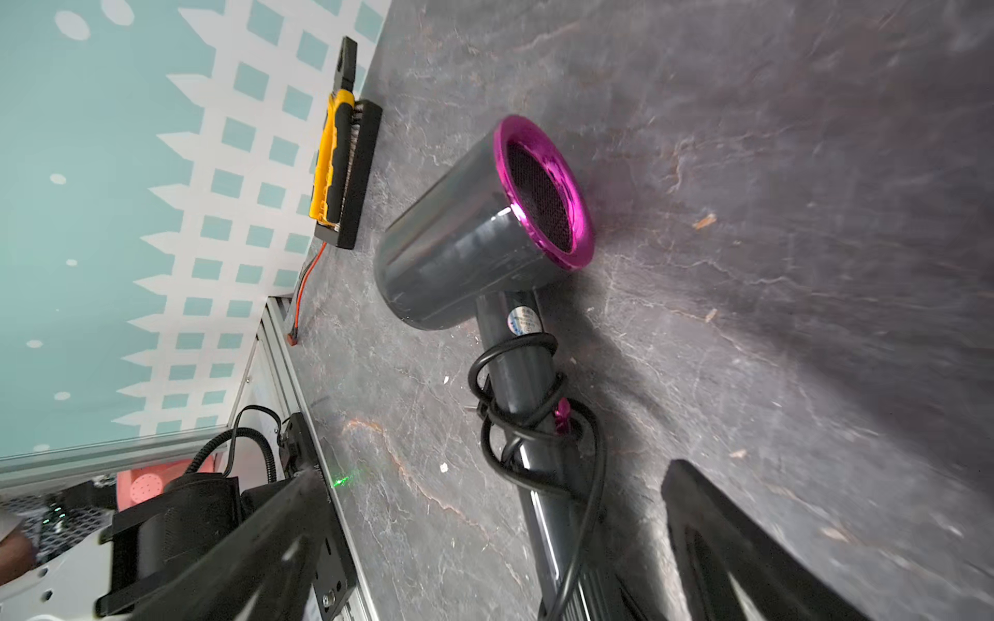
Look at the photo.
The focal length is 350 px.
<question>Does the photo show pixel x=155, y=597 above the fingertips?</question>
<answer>No</answer>
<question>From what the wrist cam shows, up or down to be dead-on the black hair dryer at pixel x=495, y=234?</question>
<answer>Up</answer>
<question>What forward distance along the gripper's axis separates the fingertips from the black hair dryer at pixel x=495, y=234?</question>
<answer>About 8.3 centimetres</answer>
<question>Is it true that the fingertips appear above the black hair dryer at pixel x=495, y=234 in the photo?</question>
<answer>No</answer>
